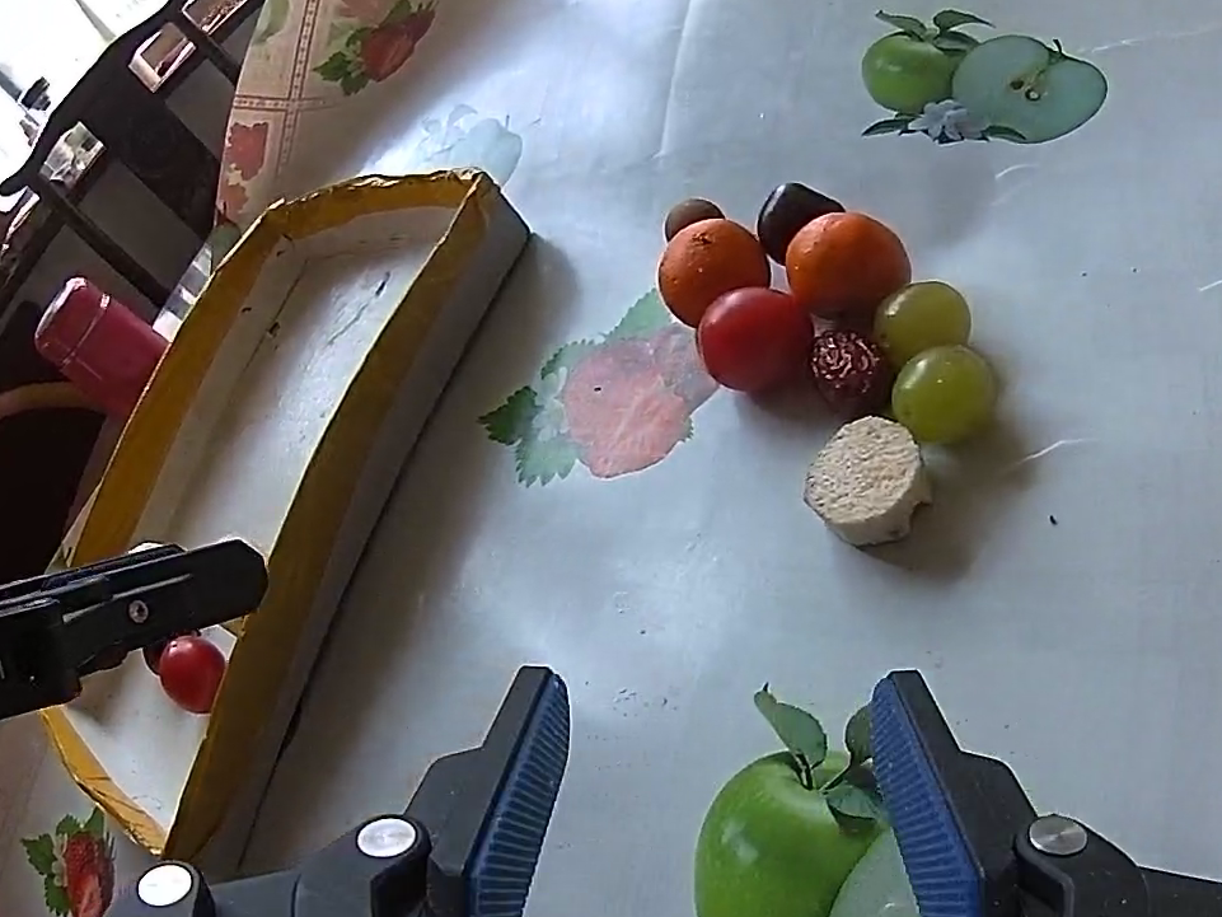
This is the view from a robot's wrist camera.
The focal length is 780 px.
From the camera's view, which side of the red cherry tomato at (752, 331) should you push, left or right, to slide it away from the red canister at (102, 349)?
Left
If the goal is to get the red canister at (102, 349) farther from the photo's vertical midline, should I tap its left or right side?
Right
